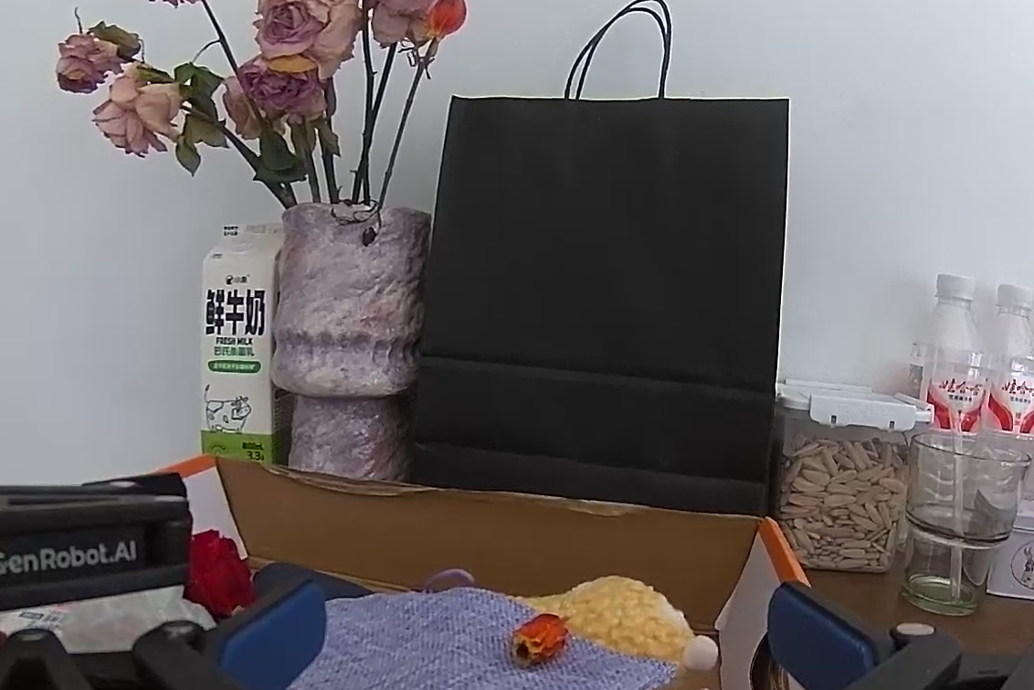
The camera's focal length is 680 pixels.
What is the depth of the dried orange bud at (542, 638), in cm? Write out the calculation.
True size ~ 1.9 cm
Edges: (510, 657), (565, 626)
Size in pixels = sqrt((565 - 510)**2 + (657 - 626)**2) = 63 px
Depth = focal length * true size / size in pixels = 680 * 1.9 / 63 = 20.5 cm
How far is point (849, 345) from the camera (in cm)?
52.4
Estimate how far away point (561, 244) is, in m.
0.460
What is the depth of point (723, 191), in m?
0.421
